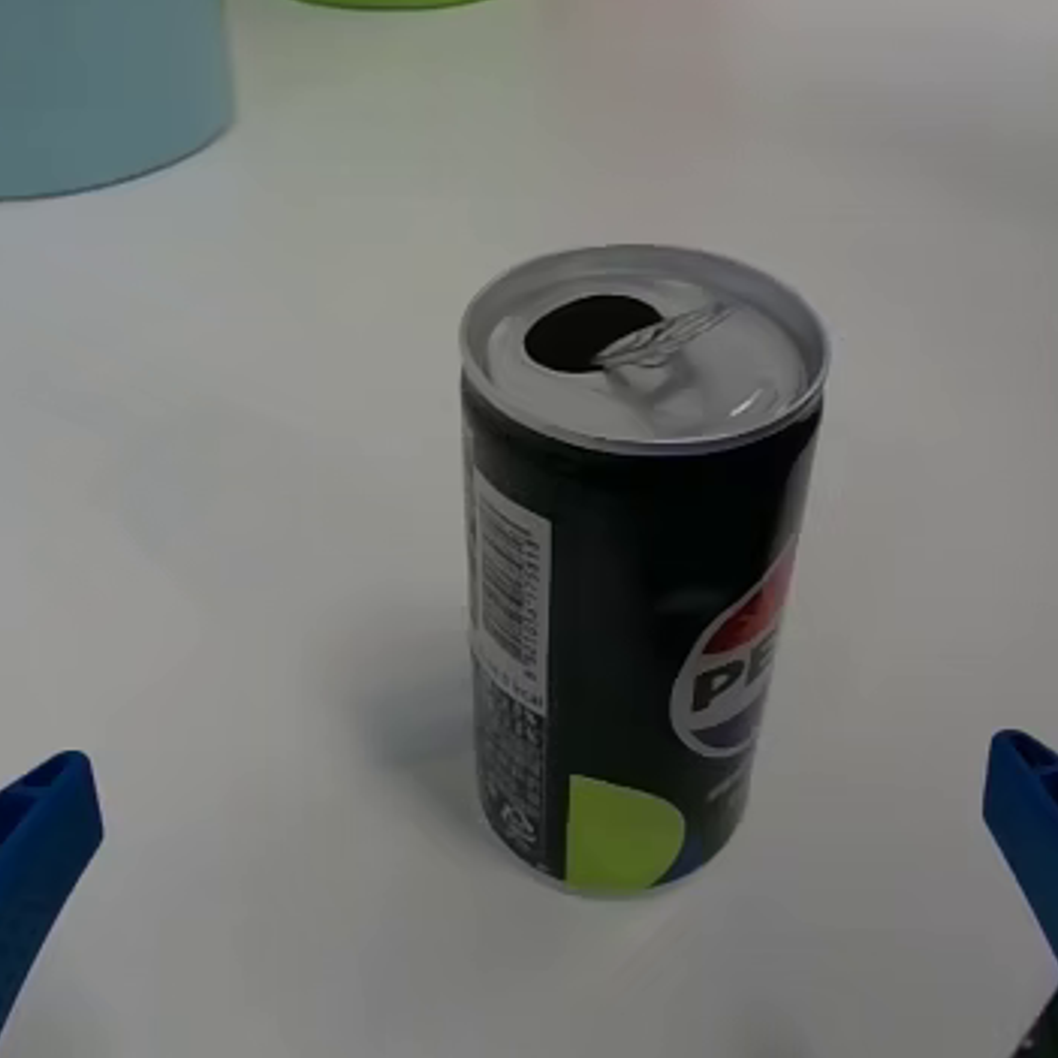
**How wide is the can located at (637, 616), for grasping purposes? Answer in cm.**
4.9 cm

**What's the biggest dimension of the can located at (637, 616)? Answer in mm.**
114 mm

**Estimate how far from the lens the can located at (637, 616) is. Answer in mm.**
169 mm

